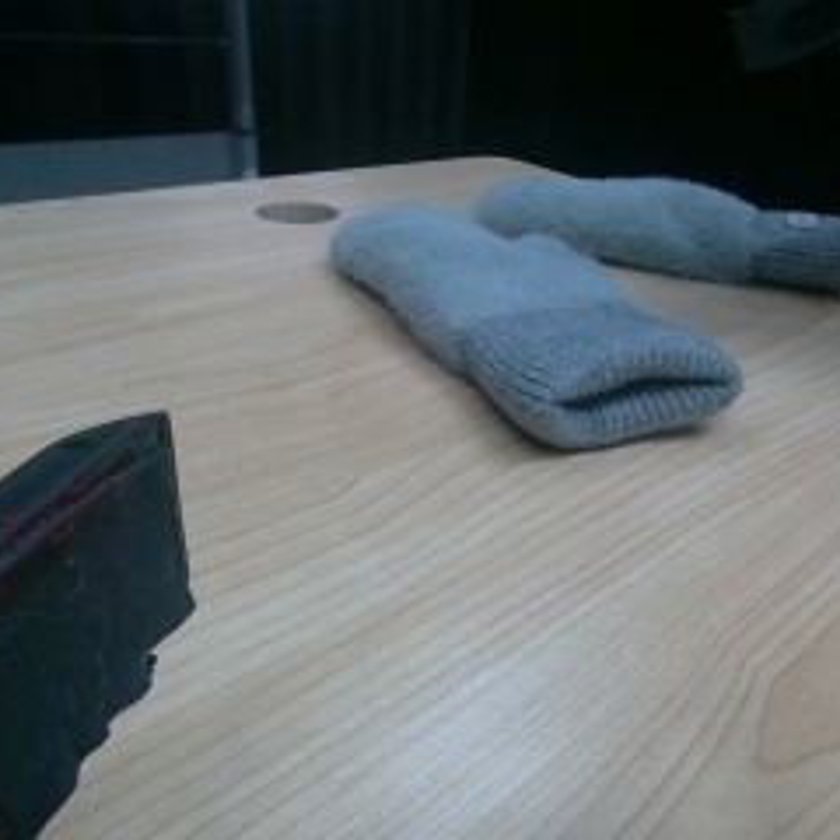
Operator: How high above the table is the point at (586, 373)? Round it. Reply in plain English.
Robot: Its height is 3 cm.
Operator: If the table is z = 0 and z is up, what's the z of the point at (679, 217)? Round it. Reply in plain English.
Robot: Its height is 3 cm.
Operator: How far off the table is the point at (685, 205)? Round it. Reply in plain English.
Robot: It's 4 cm up.
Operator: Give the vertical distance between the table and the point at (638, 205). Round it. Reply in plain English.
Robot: Its height is 3 cm.
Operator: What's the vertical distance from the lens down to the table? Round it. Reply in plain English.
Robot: The camera is at 13 cm.
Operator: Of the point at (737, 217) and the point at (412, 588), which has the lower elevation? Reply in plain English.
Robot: It's the point at (412, 588).
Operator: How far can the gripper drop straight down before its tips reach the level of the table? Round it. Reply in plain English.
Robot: I'd estimate 7 cm.
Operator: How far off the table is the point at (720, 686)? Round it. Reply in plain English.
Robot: Its height is 0 cm.
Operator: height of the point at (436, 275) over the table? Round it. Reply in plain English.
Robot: It's 3 cm up.
